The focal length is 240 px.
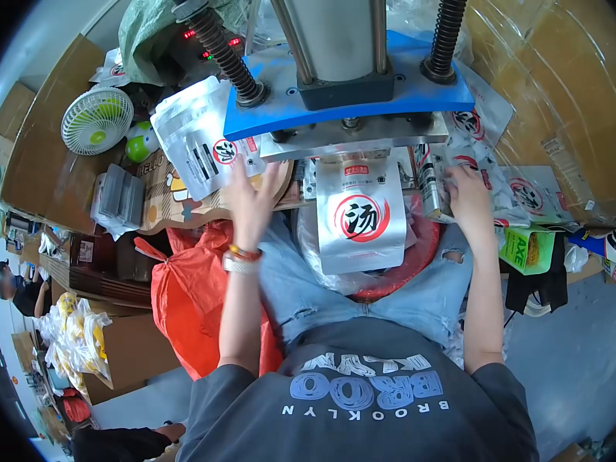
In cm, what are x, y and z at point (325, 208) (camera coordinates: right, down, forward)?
(2.5, -3.4, 34.5)

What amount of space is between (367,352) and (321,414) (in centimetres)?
15.3

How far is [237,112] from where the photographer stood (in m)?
0.201

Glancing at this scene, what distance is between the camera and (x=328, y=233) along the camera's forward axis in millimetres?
341

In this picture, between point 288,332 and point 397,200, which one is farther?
point 288,332

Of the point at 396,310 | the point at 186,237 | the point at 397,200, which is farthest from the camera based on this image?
the point at 186,237

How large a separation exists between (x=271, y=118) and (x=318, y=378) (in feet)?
0.921

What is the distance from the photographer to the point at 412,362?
27.1cm

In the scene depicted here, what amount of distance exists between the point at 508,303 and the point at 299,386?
2.364 feet

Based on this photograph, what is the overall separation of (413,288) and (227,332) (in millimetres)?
406

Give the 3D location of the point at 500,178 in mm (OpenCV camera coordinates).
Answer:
(341, -93, 308)

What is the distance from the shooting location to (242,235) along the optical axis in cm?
34.0

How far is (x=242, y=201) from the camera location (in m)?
0.338

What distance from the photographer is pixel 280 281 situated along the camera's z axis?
52.2 cm

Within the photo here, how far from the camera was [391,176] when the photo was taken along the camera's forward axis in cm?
33.2

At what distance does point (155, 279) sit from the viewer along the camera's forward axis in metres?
0.476

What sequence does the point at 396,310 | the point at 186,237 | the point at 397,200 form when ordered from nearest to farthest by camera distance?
the point at 397,200 → the point at 396,310 → the point at 186,237

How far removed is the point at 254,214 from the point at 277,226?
10.90 inches

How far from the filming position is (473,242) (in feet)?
0.857

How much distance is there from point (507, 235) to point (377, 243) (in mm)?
304

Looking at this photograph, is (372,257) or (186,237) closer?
(372,257)

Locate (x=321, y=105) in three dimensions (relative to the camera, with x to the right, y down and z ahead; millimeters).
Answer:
(10, -102, 174)

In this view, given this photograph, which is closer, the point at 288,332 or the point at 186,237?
the point at 288,332
